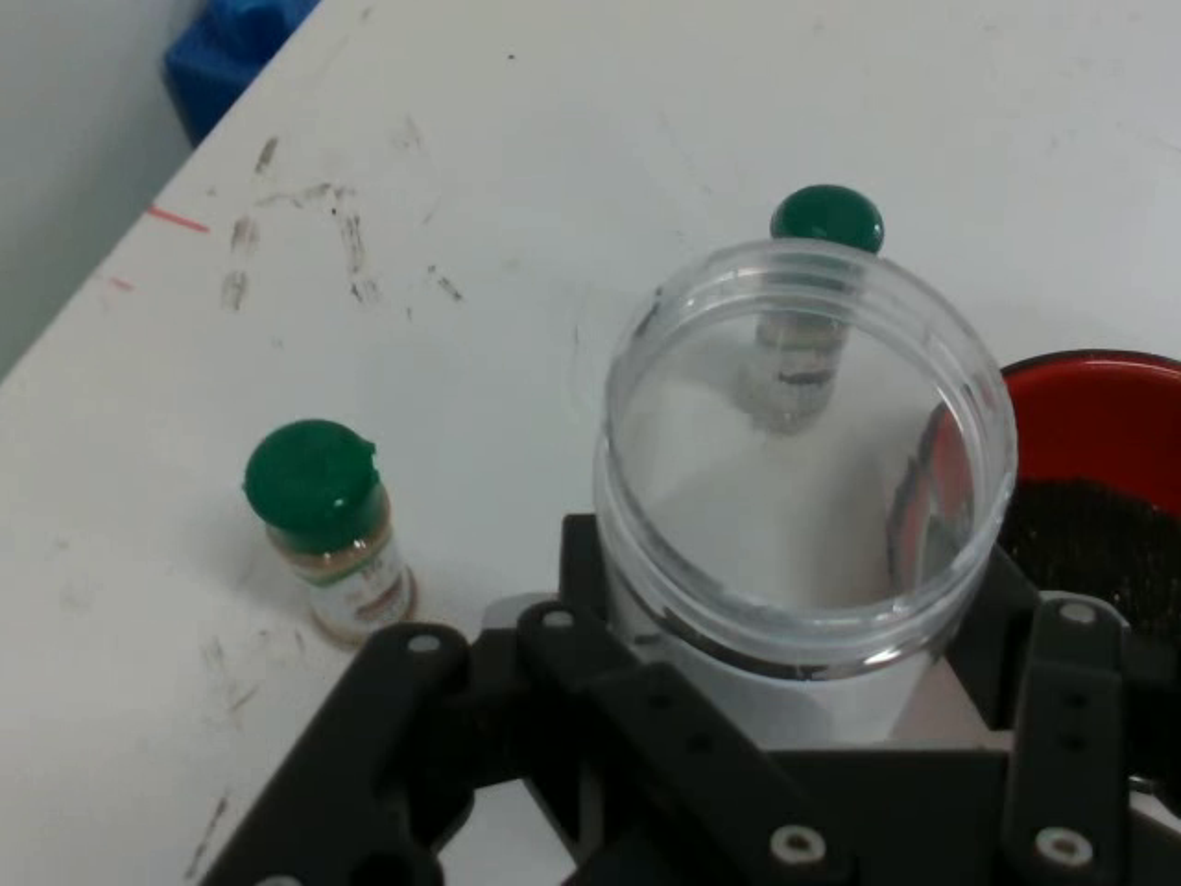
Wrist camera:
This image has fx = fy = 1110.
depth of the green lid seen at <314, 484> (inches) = 13
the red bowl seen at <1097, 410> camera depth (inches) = 16
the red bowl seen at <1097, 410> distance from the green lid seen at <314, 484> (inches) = 11
